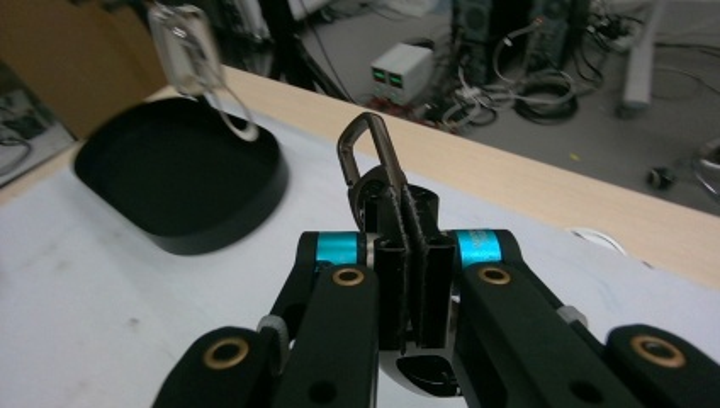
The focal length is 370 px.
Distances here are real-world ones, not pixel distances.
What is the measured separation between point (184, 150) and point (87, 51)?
1.517 metres

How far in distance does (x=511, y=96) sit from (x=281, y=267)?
136.6cm

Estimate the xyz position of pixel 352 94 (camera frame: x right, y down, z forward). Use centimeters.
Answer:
(-3.1, -50.0, 167.4)

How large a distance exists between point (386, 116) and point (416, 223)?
374 millimetres

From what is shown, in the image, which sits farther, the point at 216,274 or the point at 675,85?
the point at 675,85

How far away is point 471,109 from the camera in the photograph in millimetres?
1397

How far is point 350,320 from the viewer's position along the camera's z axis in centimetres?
6.1

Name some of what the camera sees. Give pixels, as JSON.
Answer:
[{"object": "clear tag", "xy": [187, 51]}, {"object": "dark metal clip", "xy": [371, 157]}]

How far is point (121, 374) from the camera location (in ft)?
0.854

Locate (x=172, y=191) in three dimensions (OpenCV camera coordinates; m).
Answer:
(-0.200, -0.014, 0.393)

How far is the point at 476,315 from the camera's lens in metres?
0.067

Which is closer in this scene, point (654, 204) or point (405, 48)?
point (654, 204)

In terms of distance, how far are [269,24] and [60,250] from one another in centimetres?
115.6

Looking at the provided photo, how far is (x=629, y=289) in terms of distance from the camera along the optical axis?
0.238 metres

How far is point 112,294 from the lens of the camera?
1.025 feet

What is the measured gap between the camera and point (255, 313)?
273 mm

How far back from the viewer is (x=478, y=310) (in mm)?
67

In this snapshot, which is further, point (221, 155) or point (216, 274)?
point (221, 155)
